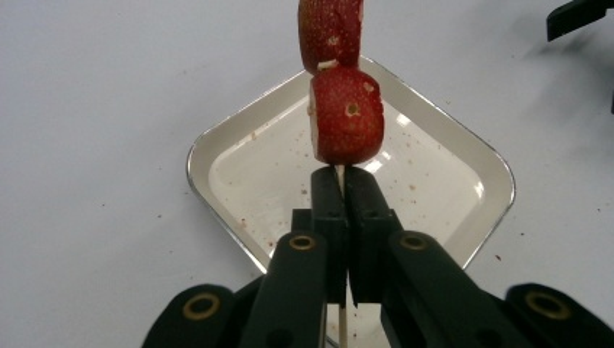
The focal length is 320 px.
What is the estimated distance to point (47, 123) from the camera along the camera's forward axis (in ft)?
0.64

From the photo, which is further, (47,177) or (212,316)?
(47,177)

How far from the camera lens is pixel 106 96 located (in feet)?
0.69

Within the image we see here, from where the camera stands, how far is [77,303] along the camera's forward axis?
0.15 m

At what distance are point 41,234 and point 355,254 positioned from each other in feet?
0.57

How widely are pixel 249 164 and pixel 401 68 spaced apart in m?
0.15

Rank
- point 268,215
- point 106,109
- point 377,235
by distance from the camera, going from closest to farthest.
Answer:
point 377,235, point 268,215, point 106,109

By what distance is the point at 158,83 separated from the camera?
21.9cm

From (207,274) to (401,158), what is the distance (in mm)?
135

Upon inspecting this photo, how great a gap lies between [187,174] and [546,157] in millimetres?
238

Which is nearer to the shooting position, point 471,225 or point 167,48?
point 471,225

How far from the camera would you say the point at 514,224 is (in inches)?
7.53

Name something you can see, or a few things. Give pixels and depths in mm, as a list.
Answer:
- dish (451,190): 195 mm
- thin wooden skewer (341,174): 100 mm

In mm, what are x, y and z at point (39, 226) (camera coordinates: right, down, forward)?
(-142, 28, 166)

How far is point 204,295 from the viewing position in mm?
60

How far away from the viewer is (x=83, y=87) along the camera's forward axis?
0.696 feet

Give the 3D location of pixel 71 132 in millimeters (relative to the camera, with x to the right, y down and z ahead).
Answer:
(-147, -26, 195)

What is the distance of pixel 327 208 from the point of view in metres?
0.08
